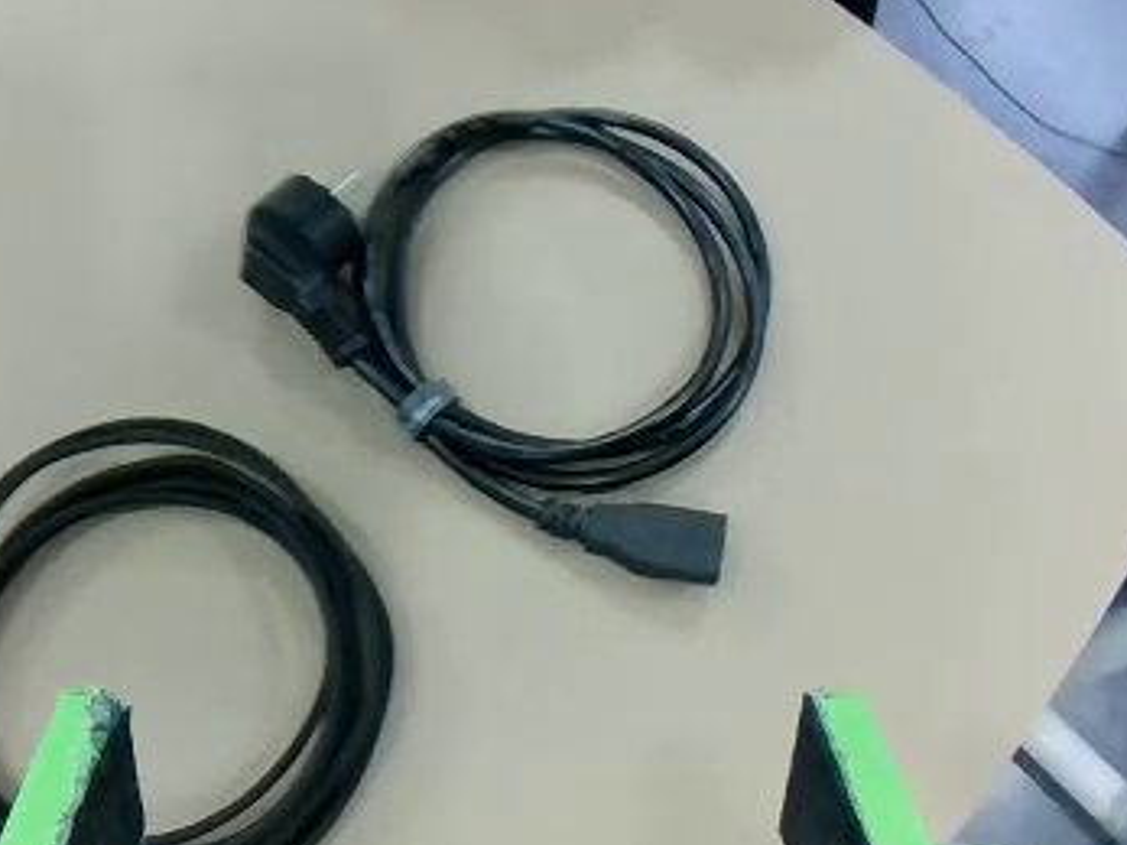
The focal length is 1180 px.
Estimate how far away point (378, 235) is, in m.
0.412
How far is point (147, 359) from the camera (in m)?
0.405
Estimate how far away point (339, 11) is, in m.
0.468
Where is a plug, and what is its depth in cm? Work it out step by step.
Location: (300, 229)
Opposite edges: (280, 307), (358, 229)
Size in pixels = √((358 - 280)² + (307 - 229)²) = 110 px
True size ≈ 3.7 cm
Distance from the camera = focal length · true size / size in pixels = 1180 · 3.7 / 110 = 39.7 cm
